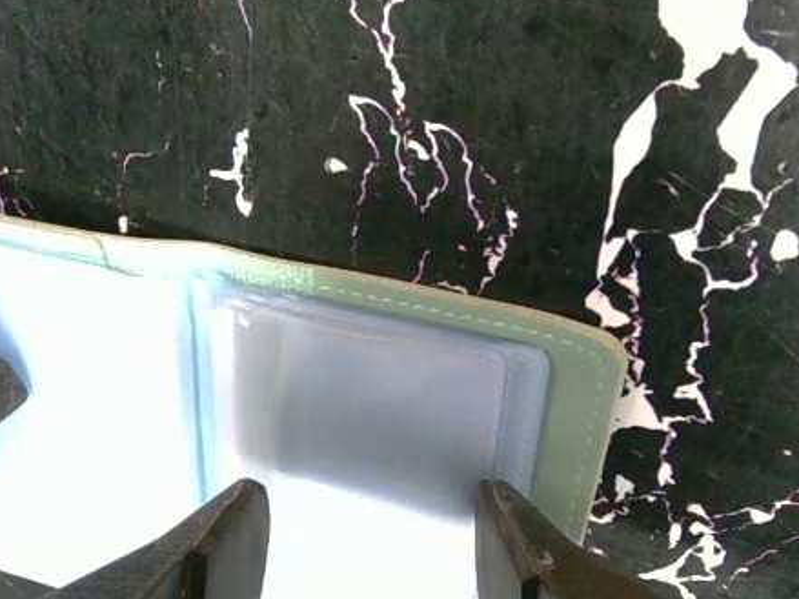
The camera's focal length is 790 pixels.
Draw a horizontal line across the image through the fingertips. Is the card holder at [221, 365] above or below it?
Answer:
In the image, the card holder at [221, 365] is above the fingertips.
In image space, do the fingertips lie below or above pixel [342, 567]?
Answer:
The fingertips appear above pixel [342, 567] in the camera image.
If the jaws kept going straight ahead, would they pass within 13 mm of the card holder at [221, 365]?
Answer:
No.
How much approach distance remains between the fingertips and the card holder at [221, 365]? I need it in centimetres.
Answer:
Estimated 2.5 cm.
